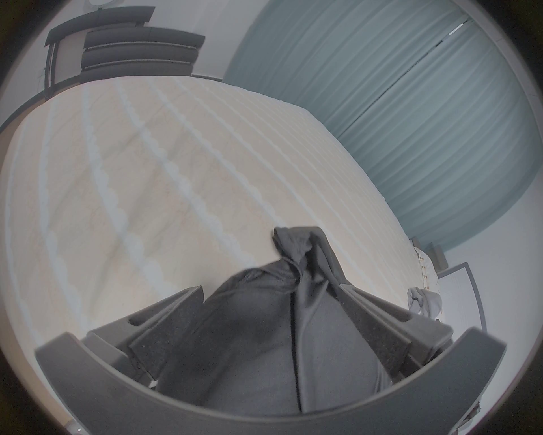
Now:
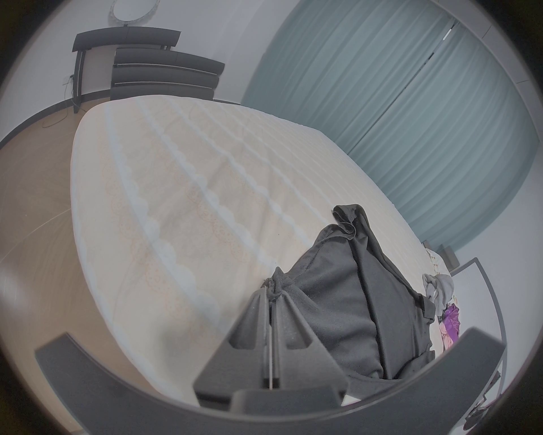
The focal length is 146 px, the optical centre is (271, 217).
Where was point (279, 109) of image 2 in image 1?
[264, 85]
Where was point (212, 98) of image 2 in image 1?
[190, 73]
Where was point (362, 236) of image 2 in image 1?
[312, 286]
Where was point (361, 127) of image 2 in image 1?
[354, 108]
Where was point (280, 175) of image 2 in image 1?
[176, 177]
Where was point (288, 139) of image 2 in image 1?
[240, 115]
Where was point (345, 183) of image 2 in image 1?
[319, 175]
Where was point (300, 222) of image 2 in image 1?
[174, 276]
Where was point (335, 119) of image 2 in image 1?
[326, 97]
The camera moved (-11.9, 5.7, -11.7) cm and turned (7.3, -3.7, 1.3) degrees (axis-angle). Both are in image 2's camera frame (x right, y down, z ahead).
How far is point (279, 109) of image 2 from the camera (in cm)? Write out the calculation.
In image 1: (264, 85)
Lens distortion: too large to triangulate
Depth ~ 155.2 cm
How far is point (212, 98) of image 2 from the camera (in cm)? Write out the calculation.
In image 1: (190, 73)
Lens distortion: too large to triangulate
Depth ~ 144.9 cm
